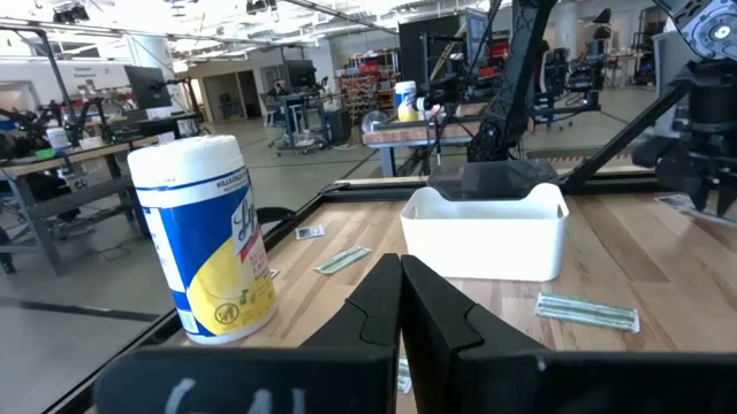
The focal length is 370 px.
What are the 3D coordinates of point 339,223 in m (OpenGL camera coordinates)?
(-0.060, -0.025, -0.699)

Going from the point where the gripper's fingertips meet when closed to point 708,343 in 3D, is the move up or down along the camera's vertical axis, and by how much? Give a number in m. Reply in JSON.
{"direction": "down", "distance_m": 0.093}

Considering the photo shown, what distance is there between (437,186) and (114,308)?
2348mm

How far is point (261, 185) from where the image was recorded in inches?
143.72

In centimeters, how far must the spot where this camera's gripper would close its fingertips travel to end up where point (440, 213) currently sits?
44.8

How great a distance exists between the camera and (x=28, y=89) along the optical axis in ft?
11.601

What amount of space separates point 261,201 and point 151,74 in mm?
1403

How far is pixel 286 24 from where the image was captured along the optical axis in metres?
4.894

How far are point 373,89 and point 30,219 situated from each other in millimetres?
3707

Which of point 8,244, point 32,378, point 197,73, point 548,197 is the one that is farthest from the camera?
point 197,73

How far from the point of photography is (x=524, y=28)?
0.579 metres

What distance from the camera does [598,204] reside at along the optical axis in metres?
0.619

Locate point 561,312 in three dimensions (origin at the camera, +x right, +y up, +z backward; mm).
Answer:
(192, -103, -374)

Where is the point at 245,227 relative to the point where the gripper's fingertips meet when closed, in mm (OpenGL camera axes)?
(-139, 2, -274)

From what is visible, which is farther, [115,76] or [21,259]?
[115,76]

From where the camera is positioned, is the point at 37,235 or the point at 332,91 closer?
the point at 37,235

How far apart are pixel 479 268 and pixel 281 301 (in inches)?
9.65

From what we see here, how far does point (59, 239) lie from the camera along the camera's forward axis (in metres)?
3.475

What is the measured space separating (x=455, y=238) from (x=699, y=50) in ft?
1.156

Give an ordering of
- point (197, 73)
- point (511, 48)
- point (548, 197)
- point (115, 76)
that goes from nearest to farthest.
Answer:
point (548, 197)
point (511, 48)
point (115, 76)
point (197, 73)

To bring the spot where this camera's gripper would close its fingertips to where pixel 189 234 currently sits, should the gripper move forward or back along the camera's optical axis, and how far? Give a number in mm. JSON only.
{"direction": "forward", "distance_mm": 238}

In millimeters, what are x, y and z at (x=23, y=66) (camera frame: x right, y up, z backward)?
(-3324, 1381, -3534)

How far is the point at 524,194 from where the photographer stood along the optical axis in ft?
1.784

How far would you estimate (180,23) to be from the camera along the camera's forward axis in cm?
469.3

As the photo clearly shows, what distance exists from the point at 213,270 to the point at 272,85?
514.8 cm

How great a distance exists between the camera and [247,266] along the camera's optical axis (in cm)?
38.9

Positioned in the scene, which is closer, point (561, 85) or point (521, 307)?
point (521, 307)
